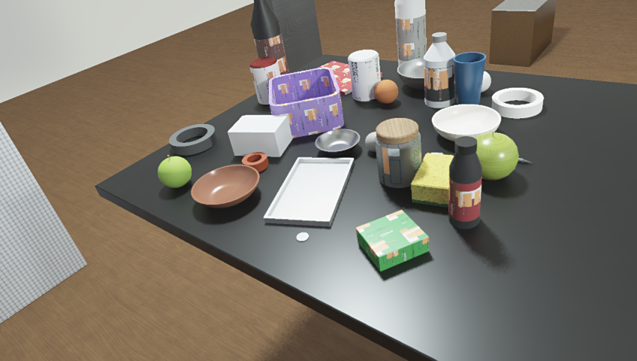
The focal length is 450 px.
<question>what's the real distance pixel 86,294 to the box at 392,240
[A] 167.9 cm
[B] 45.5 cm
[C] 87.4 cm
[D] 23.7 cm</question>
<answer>A</answer>
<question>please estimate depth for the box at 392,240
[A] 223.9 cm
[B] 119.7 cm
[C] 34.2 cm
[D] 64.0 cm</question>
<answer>D</answer>
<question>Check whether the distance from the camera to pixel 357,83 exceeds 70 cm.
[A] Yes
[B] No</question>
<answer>A</answer>
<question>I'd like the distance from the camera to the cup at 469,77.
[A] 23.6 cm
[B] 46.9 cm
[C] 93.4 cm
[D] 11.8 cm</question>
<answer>C</answer>
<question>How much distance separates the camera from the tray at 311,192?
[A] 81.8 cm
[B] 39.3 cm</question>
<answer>A</answer>
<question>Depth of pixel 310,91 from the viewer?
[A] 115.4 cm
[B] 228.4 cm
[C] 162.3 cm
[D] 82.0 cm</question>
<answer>A</answer>
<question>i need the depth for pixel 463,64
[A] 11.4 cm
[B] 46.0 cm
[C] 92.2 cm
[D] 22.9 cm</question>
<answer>C</answer>
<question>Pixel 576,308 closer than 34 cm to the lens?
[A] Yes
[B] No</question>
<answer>B</answer>
